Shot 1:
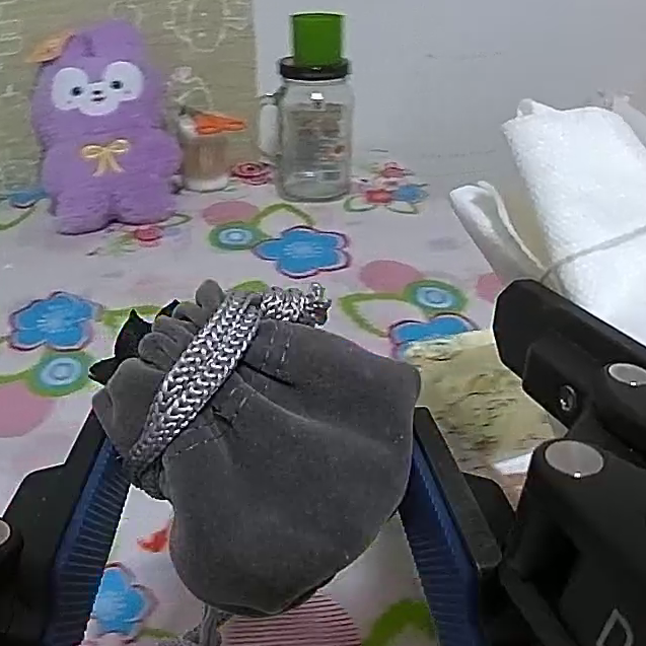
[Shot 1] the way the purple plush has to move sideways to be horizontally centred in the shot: right.
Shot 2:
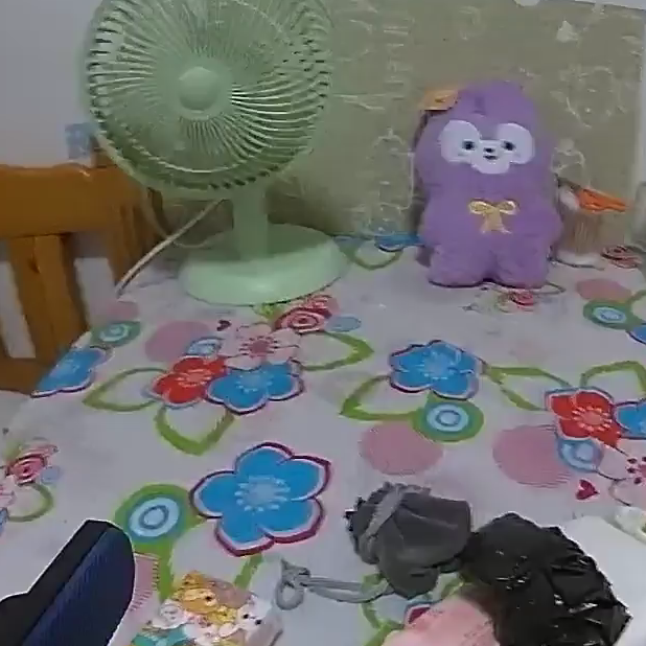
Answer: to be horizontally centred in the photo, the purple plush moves left.
